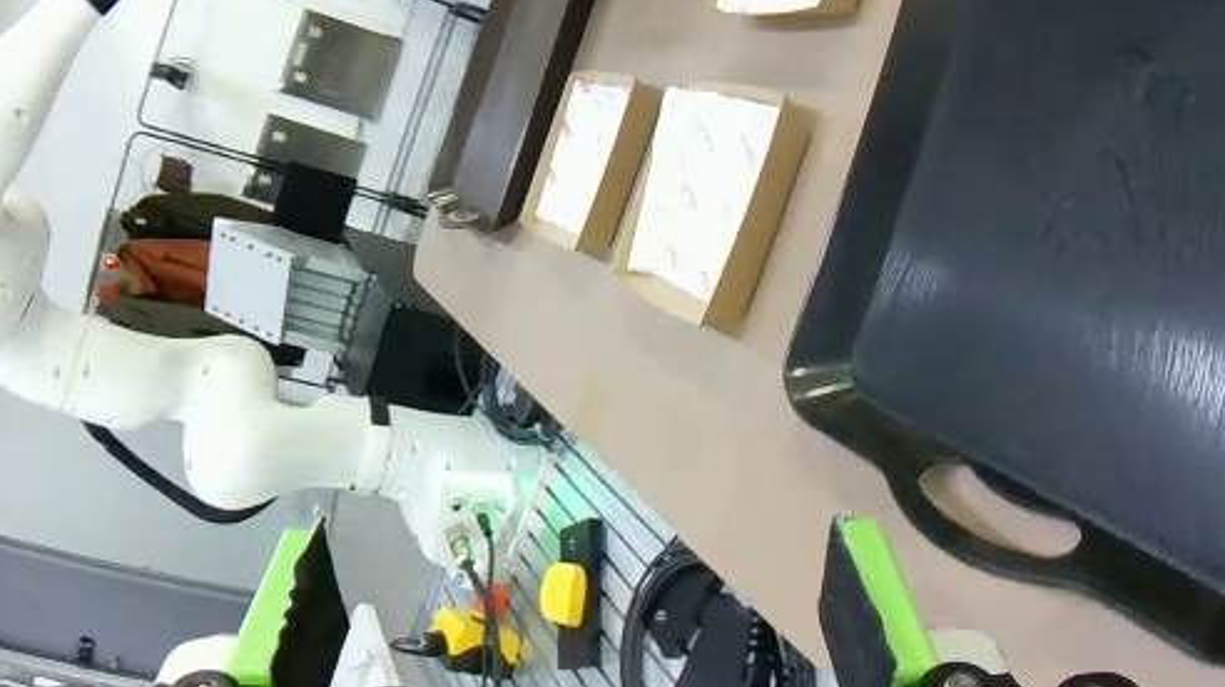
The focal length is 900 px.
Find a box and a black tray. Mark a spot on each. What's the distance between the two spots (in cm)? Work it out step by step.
Box: pixel (598, 135), depth ≈ 73.1 cm
Black tray: pixel (1081, 297), depth ≈ 32.4 cm
Offset in the image plane ≈ 22.2 cm
Depth offset = 73.1 - 32.4 = 40.7 cm
Straight-line distance = √(offset in the image plane² + depth offset²) = √(22.2² + 40.7²) = 46.4 cm
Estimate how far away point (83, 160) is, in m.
3.676
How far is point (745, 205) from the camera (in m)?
0.543
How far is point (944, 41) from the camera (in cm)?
42.2
